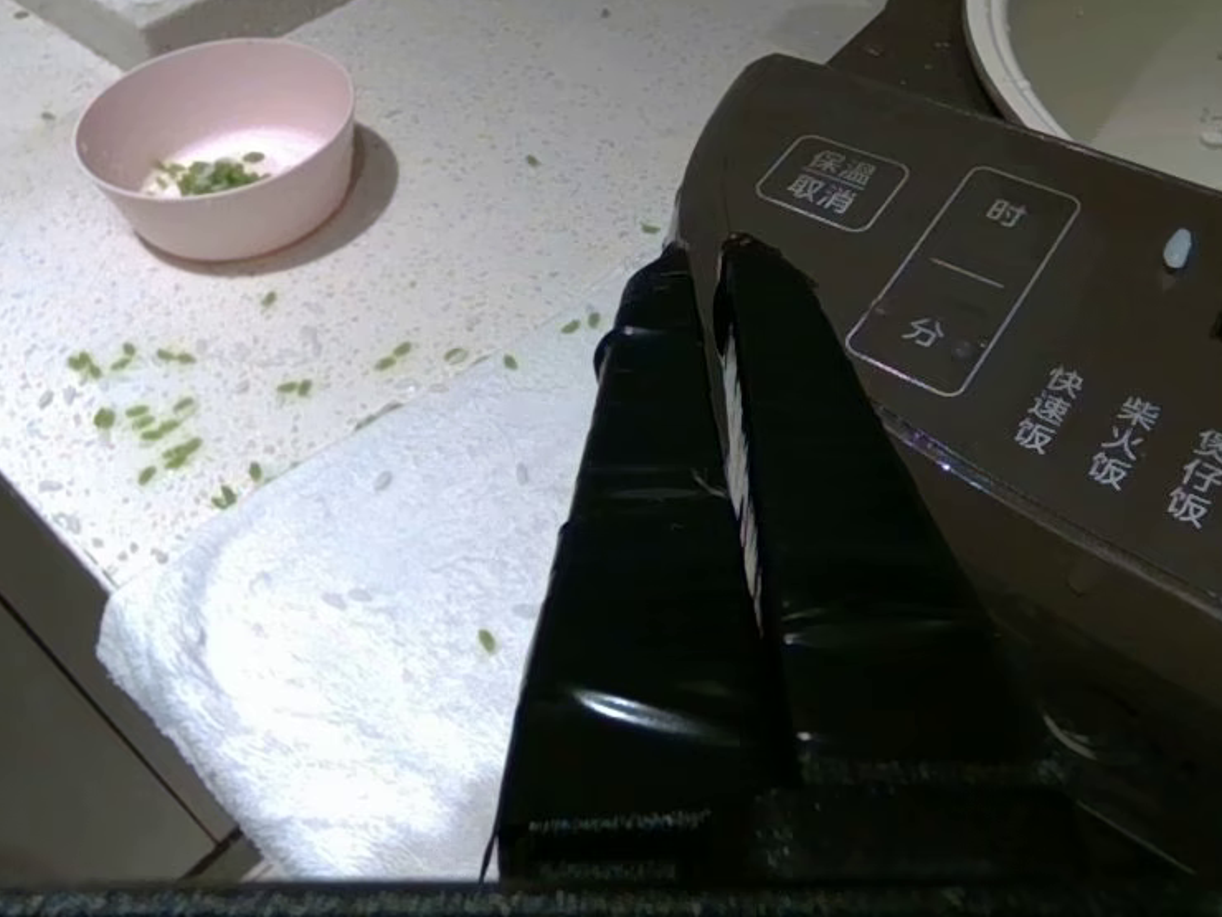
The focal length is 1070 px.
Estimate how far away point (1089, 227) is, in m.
0.169
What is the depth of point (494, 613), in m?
0.332
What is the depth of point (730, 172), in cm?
19.1
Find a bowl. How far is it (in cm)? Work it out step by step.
Position in the image: (217, 147)
Edges: (82, 167), (355, 137)
Size in the image = sqrt((355 - 82)^2 + (167 - 137)^2) = 275 px
Actual size ≈ 11.8 cm
Depth = focal length * actual size / size in the image = 1070 * 11.8 / 275 = 45.9 cm
